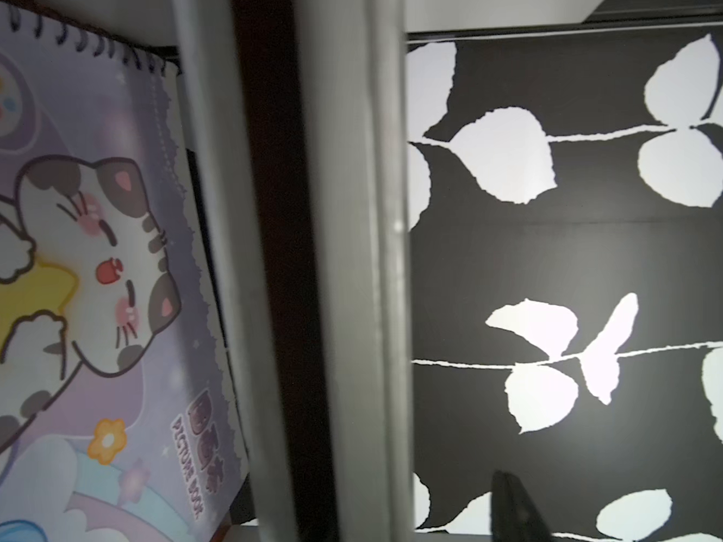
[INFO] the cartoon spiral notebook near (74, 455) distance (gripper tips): 6.3 inches
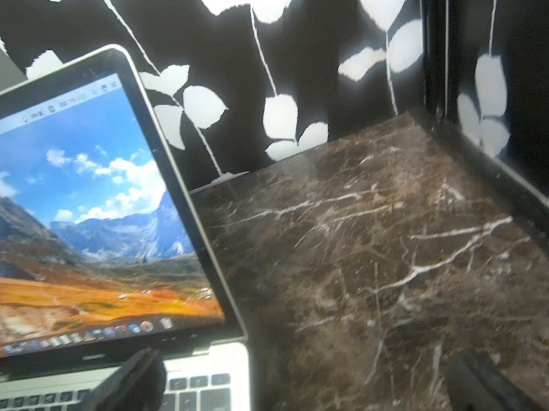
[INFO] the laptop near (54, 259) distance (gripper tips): 9.2 inches
